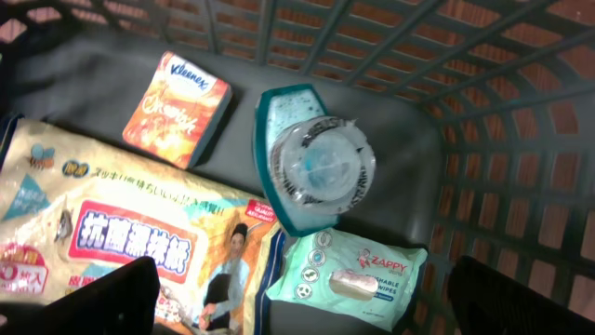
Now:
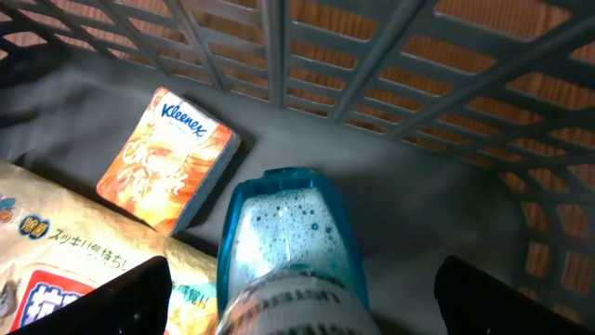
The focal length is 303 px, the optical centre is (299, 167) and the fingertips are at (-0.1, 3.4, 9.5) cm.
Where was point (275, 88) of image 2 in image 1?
[261, 48]
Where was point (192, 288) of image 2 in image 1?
[211, 203]
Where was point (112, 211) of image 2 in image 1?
[135, 154]
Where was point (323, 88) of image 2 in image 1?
[297, 45]
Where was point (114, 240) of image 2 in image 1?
[144, 173]
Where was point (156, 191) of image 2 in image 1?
[173, 133]
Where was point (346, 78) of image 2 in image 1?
[314, 35]
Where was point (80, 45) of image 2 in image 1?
[94, 18]
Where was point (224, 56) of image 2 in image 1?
[225, 23]
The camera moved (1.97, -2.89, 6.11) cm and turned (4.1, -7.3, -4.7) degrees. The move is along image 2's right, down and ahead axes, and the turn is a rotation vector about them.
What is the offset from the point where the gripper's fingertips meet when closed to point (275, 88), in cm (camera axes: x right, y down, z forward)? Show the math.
In image 1: (261, 48)
Lens distortion: small
Without the rotation = (261, 48) rotated by (-4.1, 7.3, 4.7) degrees = (309, 72)
Disparity in x = 309 - 275 = 34 px
Pixels from centre = 309 - 299 = 10 px
Depth = (focal length · move right - pixels from centre · move ahead) / disparity = (303 · 1.97 - 10 · 6.11) / 34 = (596.91 - 61.1) / 34 = 535.81 / 34 = 15.8 cm
Right of the camera = (x - centre x) · depth / focal length = (275 - 299) · 15.8 / 303 = -1.3 cm
Down from the camera = (y - centre y) · depth / focal length = (88 - 167) · 15.8 / 303 = -4.1 cm
From the fingertips = (right, down, depth) - fingertips = (-1.3, -4.1, 15.8) - (-0.1, 3.4, 9.5) = (-1.2, -7.5, 6.3) cm
Between the fingers? no
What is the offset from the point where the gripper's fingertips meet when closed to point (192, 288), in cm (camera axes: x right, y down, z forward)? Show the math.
In image 1: (211, 203)
Lens distortion: small
Without the rotation = (211, 203) rotated by (-4.1, 7.3, 4.7) degrees = (247, 218)
Disparity in y = 218 - 288 = -70 px
Pixels from centre = 218 - 167 = 51 px
Depth = (focal length · move down - pixels from centre · move ahead) / disparity = (303 · (-2.89) - 51 · 6.11) / (-70) = (-875.67 - 311.61) / (-70) = -1187.28 / (-70) = 17.0 cm
Right of the camera = (x - centre x) · depth / focal length = (192 - 299) · 17.0 / 303 = -6.0 cm
Down from the camera = (y - centre y) · depth / focal length = (288 - 167) · 17.0 / 303 = 6.8 cm
From the fingertips = (right, down, depth) - fingertips = (-6.0, 6.8, 17.0) - (-0.1, 3.4, 9.5) = (-5.9, 3.4, 7.5) cm
Between the fingers? no
